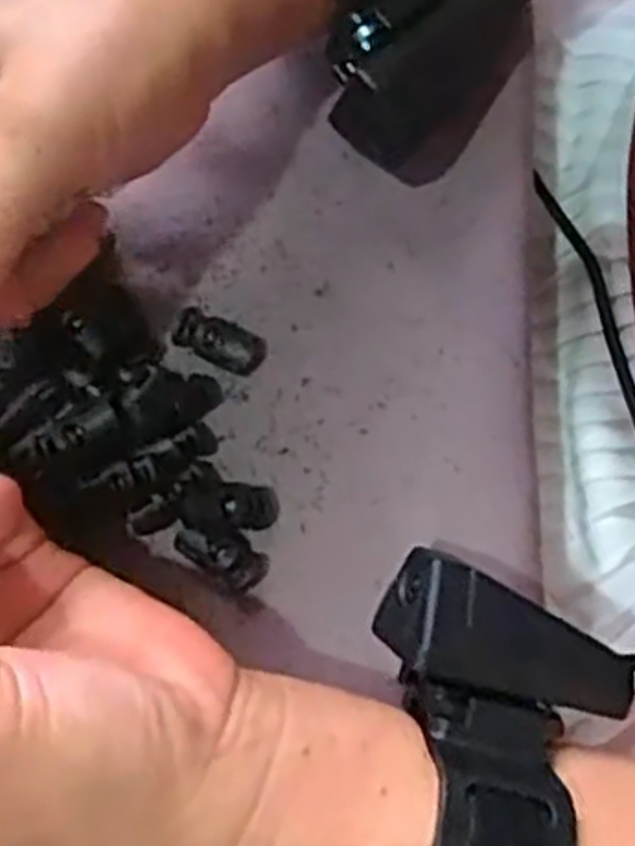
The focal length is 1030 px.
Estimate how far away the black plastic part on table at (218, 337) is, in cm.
33.3
